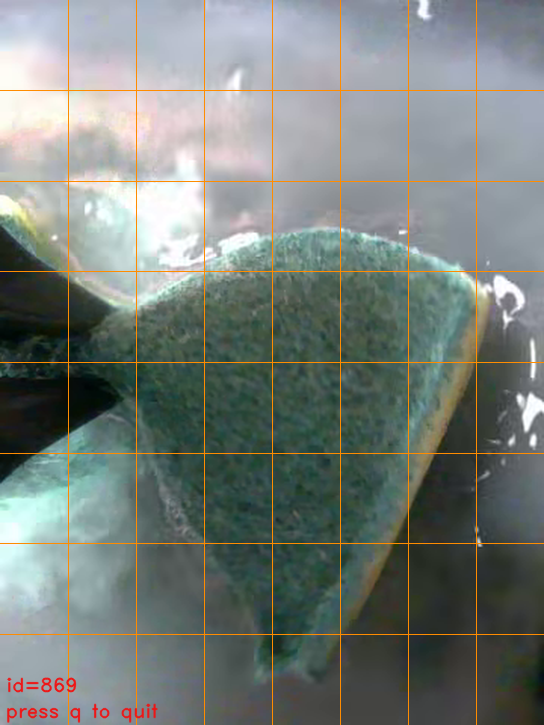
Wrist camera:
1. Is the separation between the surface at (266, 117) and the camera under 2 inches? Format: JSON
{"result": false}
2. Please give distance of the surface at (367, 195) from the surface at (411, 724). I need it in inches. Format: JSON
{"result_in": 3.6}
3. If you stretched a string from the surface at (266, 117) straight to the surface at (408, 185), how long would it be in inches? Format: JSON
{"result_in": 1.4}
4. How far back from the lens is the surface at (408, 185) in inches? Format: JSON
{"result_in": 3.7}
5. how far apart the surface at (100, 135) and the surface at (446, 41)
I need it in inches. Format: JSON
{"result_in": 3.2}
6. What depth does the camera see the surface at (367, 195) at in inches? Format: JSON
{"result_in": 3.8}
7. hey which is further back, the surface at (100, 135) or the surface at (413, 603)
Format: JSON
{"result": "surface at (100, 135)"}
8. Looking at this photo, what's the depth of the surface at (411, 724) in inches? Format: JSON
{"result_in": 3.0}
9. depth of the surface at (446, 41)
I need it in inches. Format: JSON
{"result_in": 3.9}
